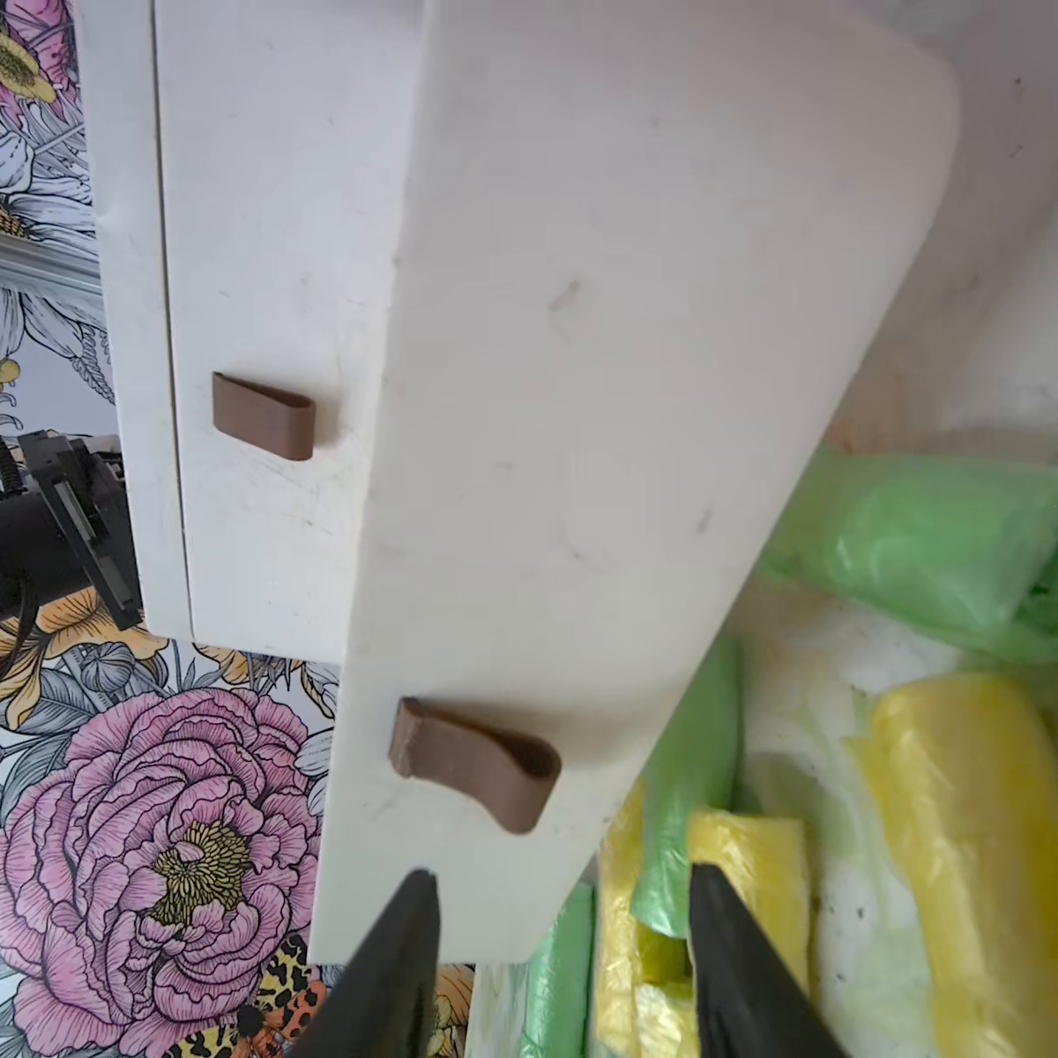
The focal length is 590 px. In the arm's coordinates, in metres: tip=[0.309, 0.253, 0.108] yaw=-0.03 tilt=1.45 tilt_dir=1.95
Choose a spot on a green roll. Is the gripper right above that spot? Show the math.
Green roll: pixel (992, 559)
Spot straight below the gripper: (923, 919)
Gap right in the image ~ 0.043 m
Gap up in the image ~ 0.046 m
Image right, in the arm's axes = (cos(yaw), sin(yaw)) = (cos(-0.03), sin(-0.03)) = (1.000, -0.030)
Image up, in the arm's axes = (-sin(yaw), cos(yaw)) = (0.030, 1.000)
Move = gap right * image right + gap up * image up = 0.043 * (1.000, -0.030) + 0.046 * (0.030, 1.000) = (0.044, 0.045) m
New position = tip + move = (0.309, 0.253) + (0.044, 0.045) = (0.353, 0.298) m
Length of the move = sqrt(0.044**2 + 0.045**2) = 0.063 m
Lined up (within 0.02 m)? 0.063 >= 0.02, so no
